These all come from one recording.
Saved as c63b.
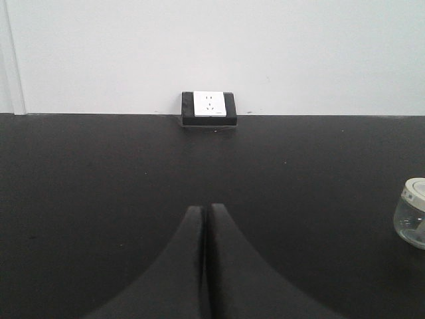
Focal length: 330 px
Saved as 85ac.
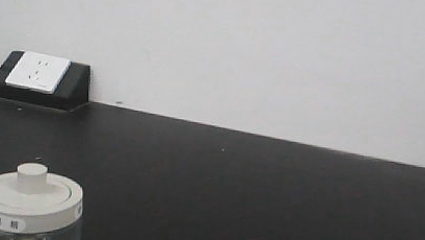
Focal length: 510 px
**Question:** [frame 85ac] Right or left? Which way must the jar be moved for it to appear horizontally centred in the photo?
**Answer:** right

